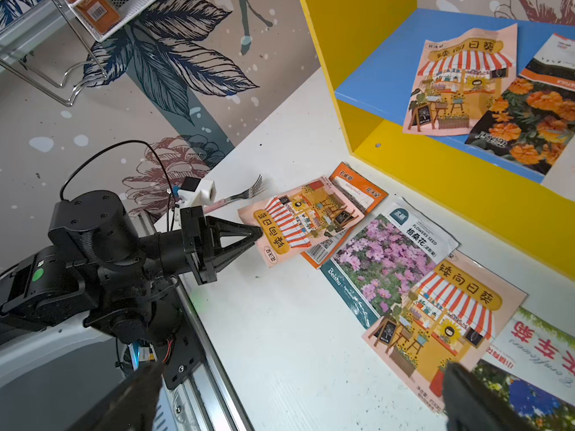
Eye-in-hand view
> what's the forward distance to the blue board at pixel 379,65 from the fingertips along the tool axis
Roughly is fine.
17 in
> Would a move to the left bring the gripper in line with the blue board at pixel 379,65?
No
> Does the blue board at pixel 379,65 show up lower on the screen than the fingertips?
No
